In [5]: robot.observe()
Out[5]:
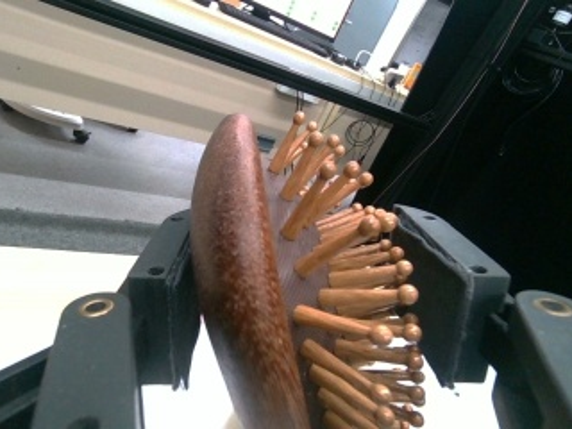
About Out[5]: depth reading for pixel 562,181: 1.2 m
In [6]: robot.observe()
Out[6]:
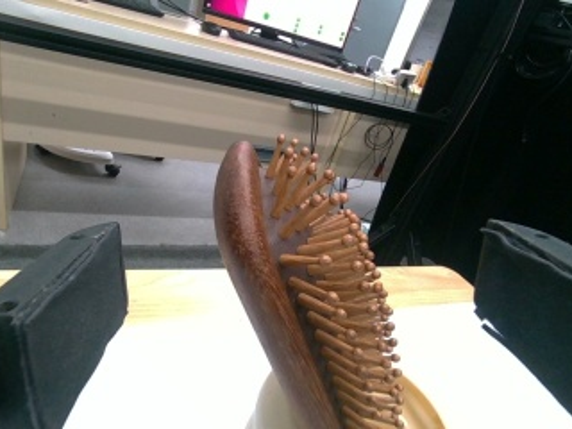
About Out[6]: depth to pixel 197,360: 0.3 m
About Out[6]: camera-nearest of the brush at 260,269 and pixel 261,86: the brush at 260,269
